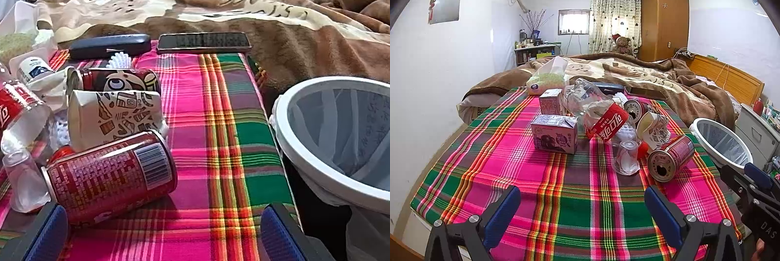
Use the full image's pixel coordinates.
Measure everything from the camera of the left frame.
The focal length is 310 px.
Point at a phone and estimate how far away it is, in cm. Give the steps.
Pixel: (204, 42)
Edge pixels: (157, 43), (249, 43)
Size in the image = 249 − 157 = 92 px
True size ≈ 15.5 cm
Distance from the camera = focal length × true size ÷ size in the image = 310 × 15.5 ÷ 92 = 52.2 cm
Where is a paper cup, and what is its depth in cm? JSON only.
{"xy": [113, 114], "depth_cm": 26.3}
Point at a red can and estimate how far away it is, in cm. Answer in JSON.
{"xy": [111, 176], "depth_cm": 19.2}
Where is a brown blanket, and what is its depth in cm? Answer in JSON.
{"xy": [269, 6], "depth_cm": 88.4}
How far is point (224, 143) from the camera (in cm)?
28.0
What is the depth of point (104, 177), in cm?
19.0
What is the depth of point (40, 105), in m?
0.255
